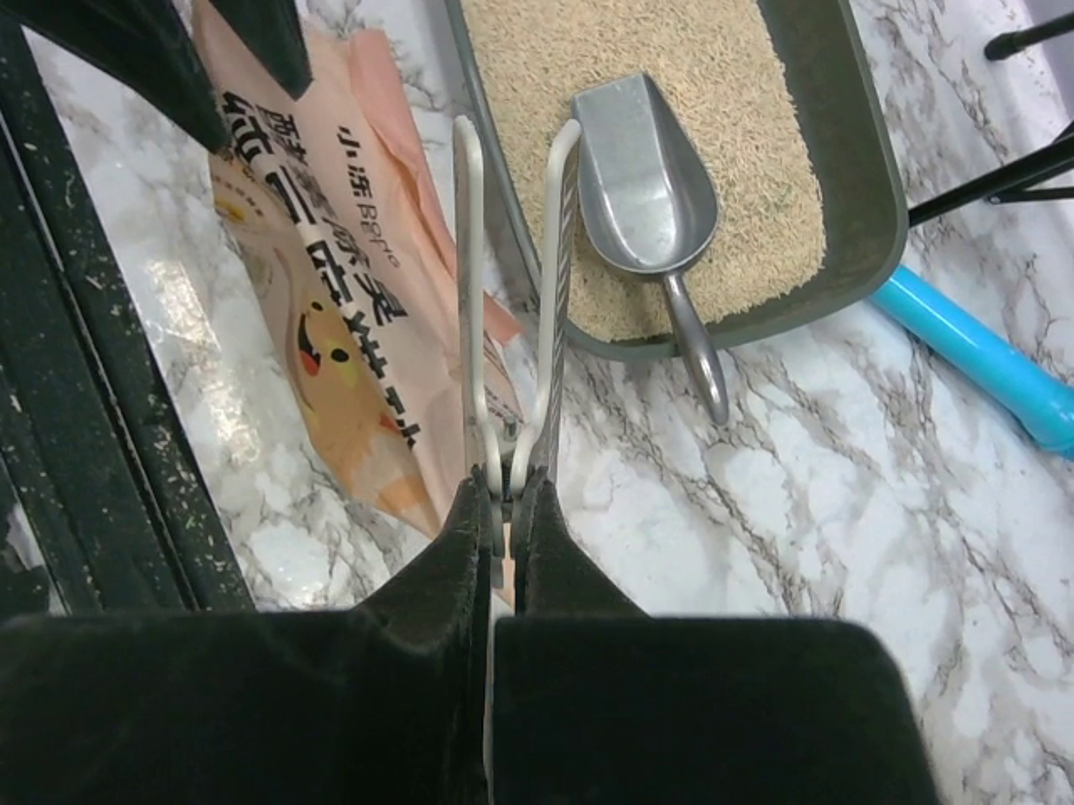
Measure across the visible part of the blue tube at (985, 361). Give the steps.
Actual size ≈ 3.4 cm
Edge pixels: (971, 378), (1004, 340)
Apparent size = √((1004 − 971)² + (378 − 340)²) = 50 px
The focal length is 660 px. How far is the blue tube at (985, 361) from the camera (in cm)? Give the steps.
Depth = focal length × actual size ÷ apparent size = 660 × 3.4 ÷ 50 = 44.9 cm
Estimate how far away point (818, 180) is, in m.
0.476
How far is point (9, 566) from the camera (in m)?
0.376
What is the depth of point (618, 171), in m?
0.424
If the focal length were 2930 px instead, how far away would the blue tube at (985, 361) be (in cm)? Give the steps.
Depth = focal length × actual size ÷ apparent size = 2930 × 3.4 ÷ 50 = 199.2 cm
